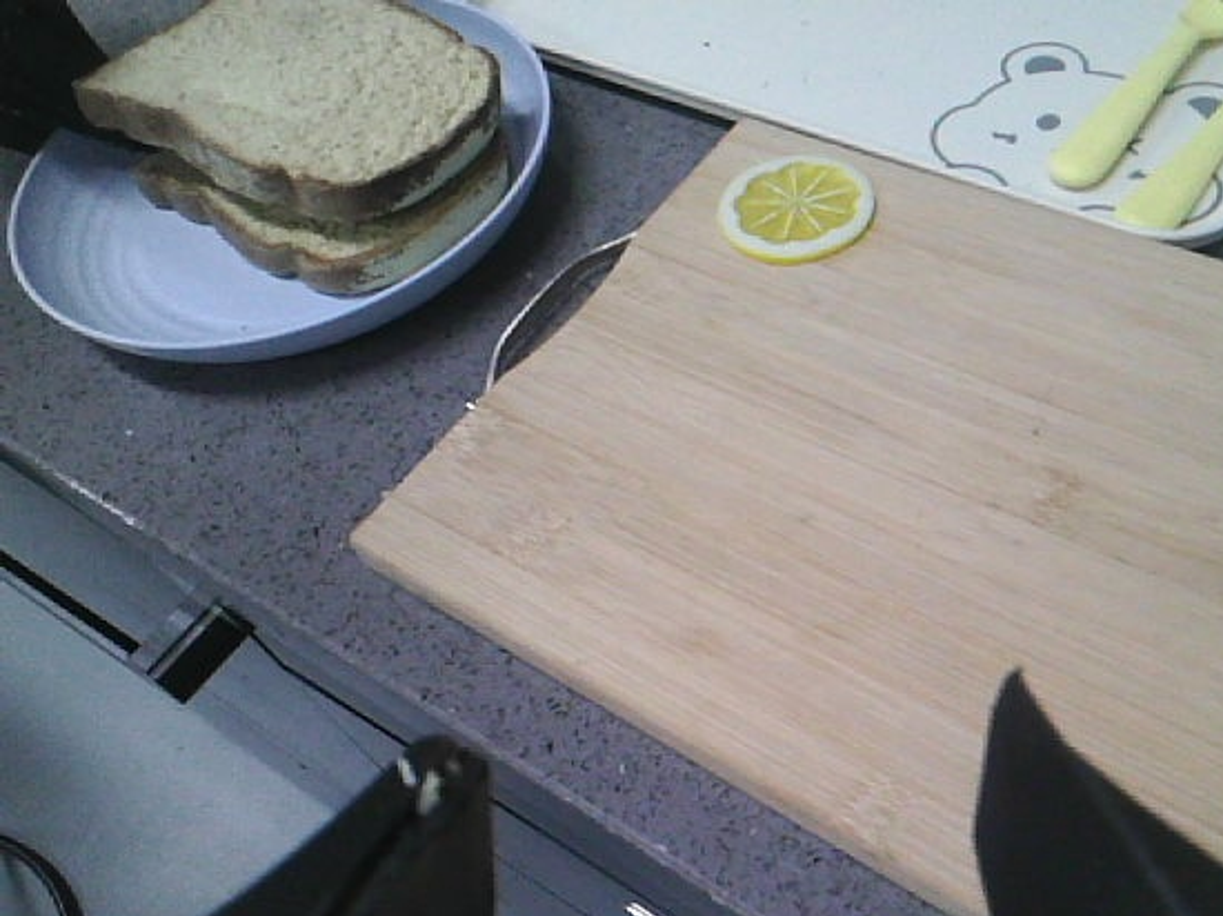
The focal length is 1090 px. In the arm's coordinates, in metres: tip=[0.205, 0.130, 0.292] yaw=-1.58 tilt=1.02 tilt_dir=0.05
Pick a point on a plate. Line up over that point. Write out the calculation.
Plate: at (125, 272)
Spot straight below the gripper: below the picture
Offset right in the picture ≈ -0.264 m
Offset up in the picture ≈ 0.316 m
Picture right, in the arm's axes = (cos(yaw), sin(yaw)) = (cos(-1.58), sin(-1.58)) = (-0.009, -1.000)
Picture up, in the arm's axes = (-sin(yaw), cos(yaw)) = (1.000, -0.009)
Move = offset right × picture right + offset up × picture up = -0.264 × (-0.009, -1.000) + 0.316 × (1.000, -0.009) = (0.318, 0.261) m
Goal = tip + move = (0.205, 0.130) + (0.318, 0.261) = (0.523, 0.391) m
Distance to move = √(0.318² + 0.261²) = 0.411 m
Lined up to begin with (within 0.02 m)? 0.411 ≥ 0.02, so no
